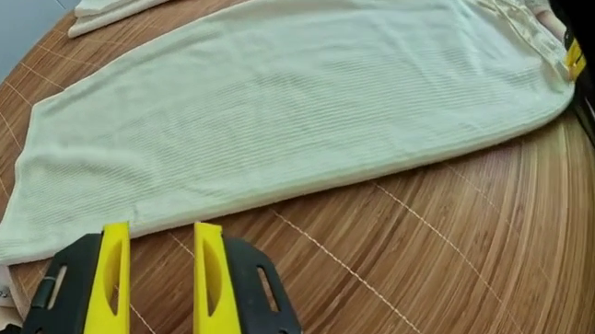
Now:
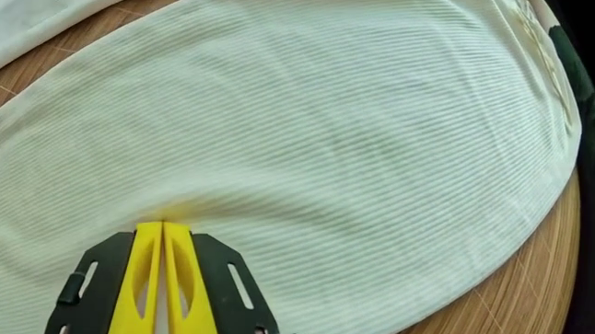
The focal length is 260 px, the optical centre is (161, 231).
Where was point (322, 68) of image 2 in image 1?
[292, 71]
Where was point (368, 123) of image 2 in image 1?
[324, 102]
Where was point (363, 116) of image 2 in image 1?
[320, 98]
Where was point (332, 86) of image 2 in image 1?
[297, 81]
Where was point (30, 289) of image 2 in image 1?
[60, 210]
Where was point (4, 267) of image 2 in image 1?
[46, 196]
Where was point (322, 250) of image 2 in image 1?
[277, 184]
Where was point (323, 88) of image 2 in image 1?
[290, 83]
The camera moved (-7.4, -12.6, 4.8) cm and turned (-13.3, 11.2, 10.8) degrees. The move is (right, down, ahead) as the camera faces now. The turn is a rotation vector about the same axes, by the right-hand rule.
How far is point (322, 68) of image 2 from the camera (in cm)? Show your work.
Same point in image 1: (292, 71)
Lens distortion: too large to triangulate
Depth by eye ≈ 17.2 cm
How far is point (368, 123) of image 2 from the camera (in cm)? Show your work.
Same point in image 1: (324, 102)
Lens distortion: too large to triangulate
Depth by eye ≈ 16.2 cm
